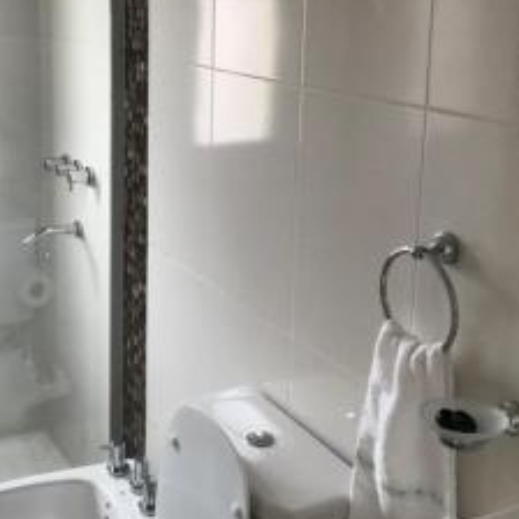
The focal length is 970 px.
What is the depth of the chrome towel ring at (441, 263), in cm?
133.0
